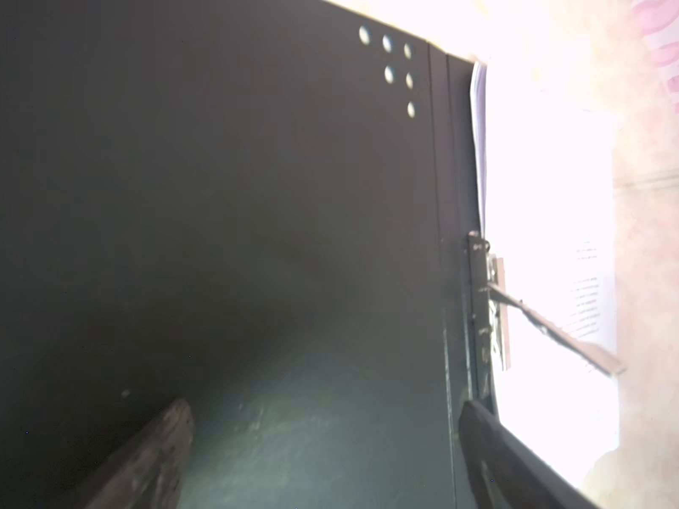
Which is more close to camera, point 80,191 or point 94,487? Point 94,487
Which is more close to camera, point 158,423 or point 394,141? Point 158,423
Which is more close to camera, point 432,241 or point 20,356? Point 20,356
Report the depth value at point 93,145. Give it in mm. 80 mm
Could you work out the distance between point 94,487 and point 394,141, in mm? 158 mm
